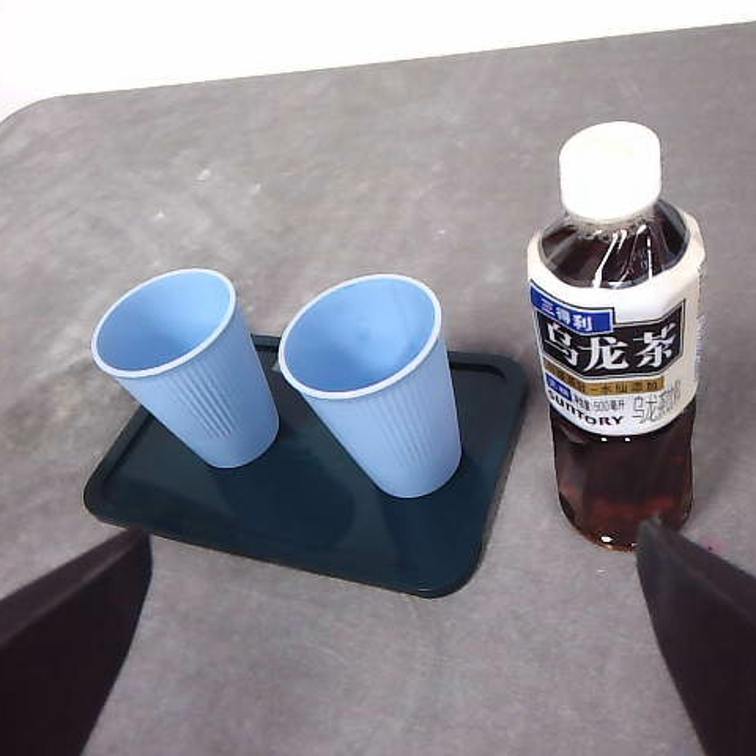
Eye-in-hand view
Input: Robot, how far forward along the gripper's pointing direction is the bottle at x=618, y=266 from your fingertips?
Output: 12.4 cm
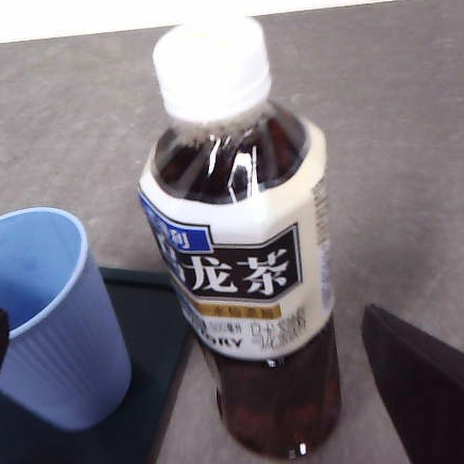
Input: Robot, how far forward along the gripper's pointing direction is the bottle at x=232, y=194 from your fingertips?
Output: 2.1 cm
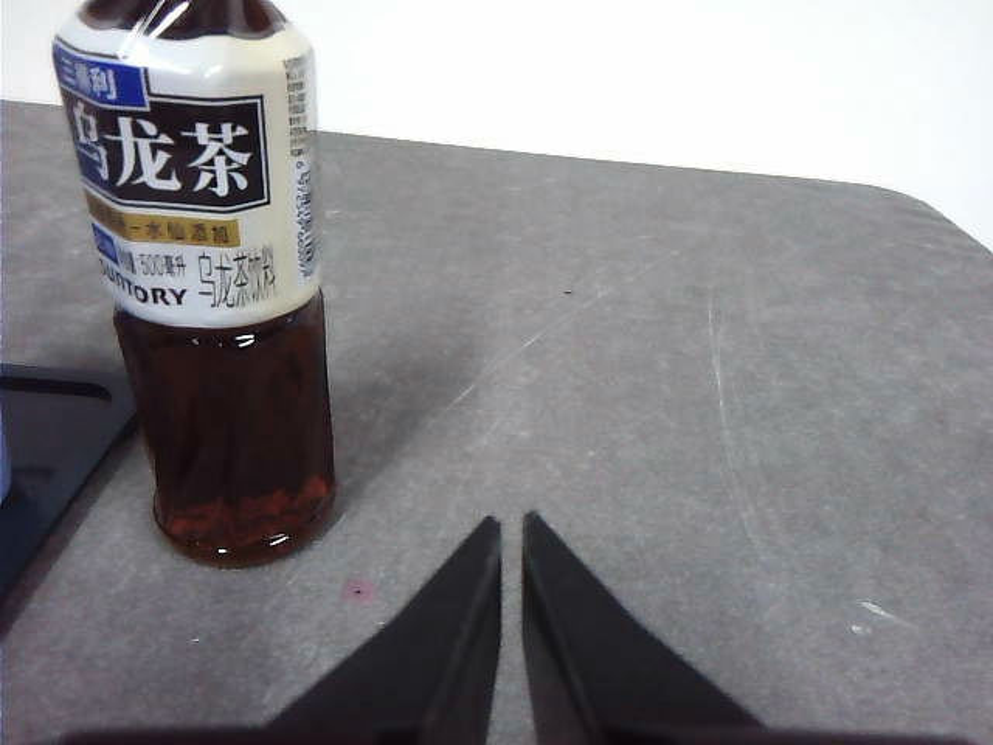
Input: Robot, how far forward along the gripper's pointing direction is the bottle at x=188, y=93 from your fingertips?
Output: 5.3 cm
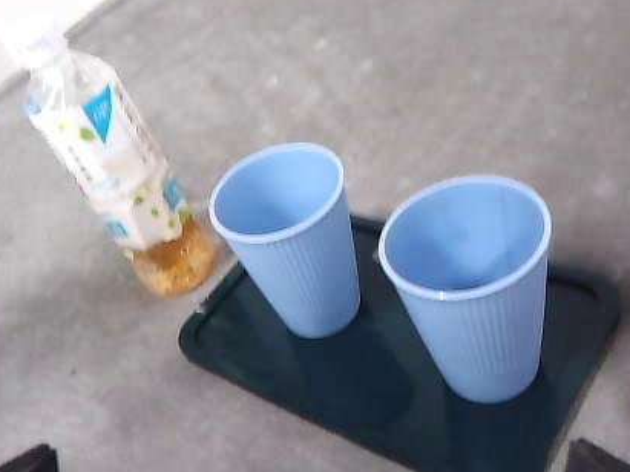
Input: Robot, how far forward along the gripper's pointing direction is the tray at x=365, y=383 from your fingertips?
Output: 27.8 cm
